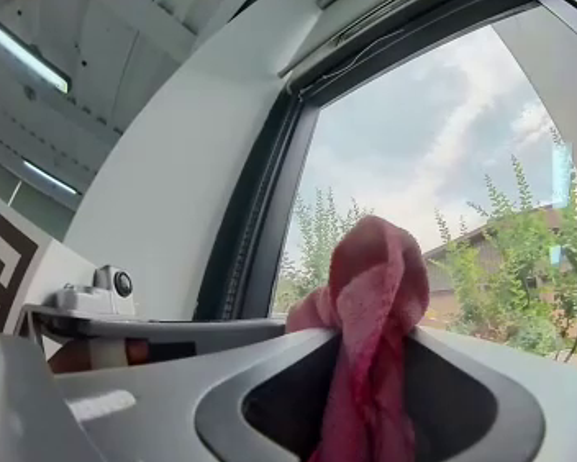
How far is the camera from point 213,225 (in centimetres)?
51.0

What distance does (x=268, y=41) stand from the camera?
0.68 metres

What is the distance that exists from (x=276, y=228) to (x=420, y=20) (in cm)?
54.0

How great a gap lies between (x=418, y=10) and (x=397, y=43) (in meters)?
0.09

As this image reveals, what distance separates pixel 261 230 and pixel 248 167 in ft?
0.50

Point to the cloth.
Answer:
(363, 418)

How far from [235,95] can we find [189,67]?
126 millimetres

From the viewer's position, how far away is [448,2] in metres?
0.30

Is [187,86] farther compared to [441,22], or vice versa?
[187,86]

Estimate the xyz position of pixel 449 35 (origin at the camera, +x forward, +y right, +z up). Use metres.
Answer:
(0.378, 0.329, 0.453)

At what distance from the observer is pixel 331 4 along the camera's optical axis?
84.9 centimetres

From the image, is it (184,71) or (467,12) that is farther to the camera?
(184,71)

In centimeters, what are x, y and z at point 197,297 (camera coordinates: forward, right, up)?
(46.3, -16.6, -11.8)

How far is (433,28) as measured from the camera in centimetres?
36.8

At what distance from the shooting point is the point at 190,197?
1.612ft

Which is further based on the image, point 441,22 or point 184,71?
point 184,71

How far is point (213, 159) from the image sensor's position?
533mm

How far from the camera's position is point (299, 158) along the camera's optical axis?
61.9 cm
